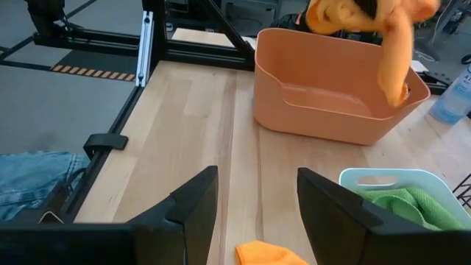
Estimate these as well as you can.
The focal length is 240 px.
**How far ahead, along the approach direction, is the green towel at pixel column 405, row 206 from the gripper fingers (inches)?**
4.2 inches

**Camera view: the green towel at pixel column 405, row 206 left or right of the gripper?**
right

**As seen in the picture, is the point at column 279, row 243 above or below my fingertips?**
below

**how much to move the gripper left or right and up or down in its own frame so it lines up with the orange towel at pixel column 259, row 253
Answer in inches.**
right by 0.5 inches, down by 6.2 inches

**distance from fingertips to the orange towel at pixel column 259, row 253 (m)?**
0.186 metres

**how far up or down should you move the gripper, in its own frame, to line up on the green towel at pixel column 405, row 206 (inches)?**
down by 4.0 inches

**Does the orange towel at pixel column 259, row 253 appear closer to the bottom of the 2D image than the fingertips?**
yes

